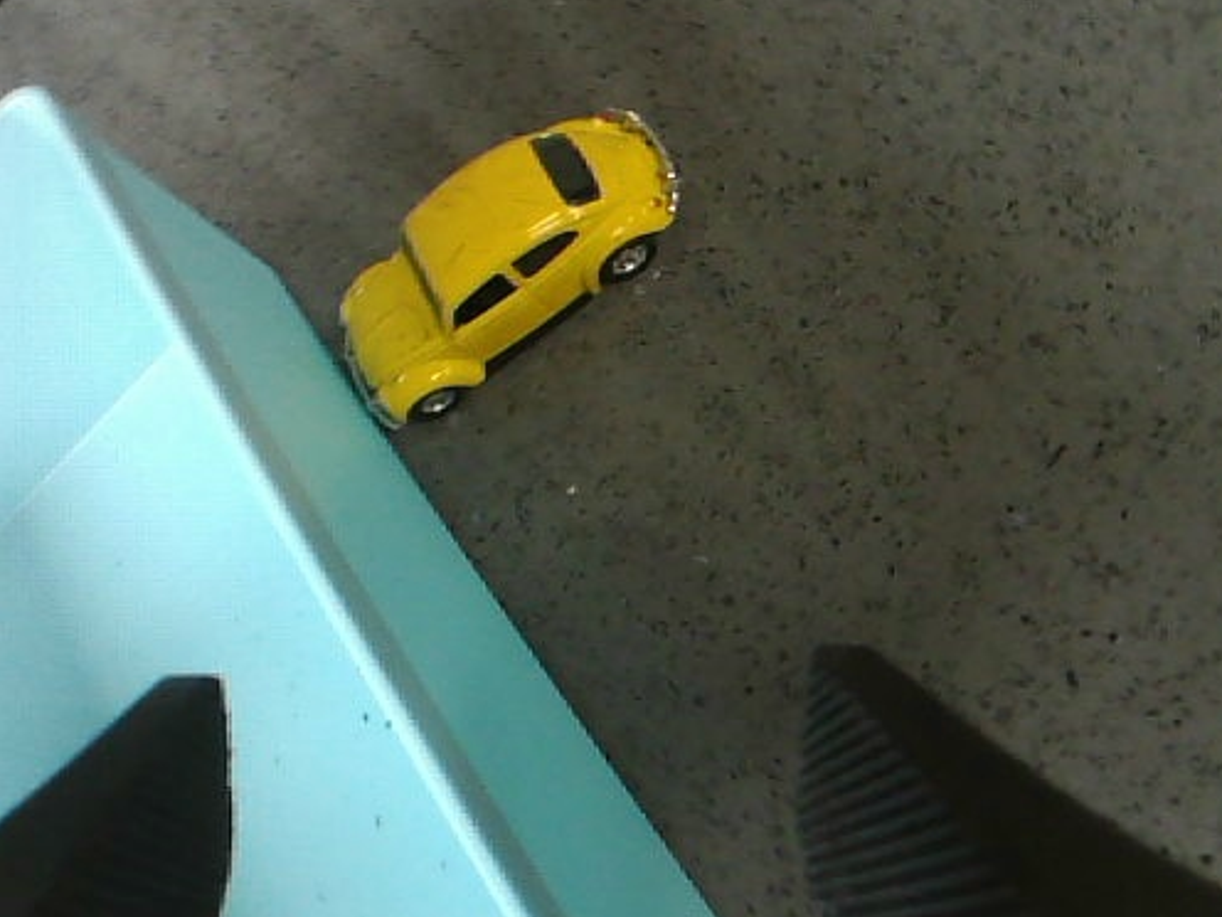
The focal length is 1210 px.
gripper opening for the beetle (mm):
49
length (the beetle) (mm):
112
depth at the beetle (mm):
329
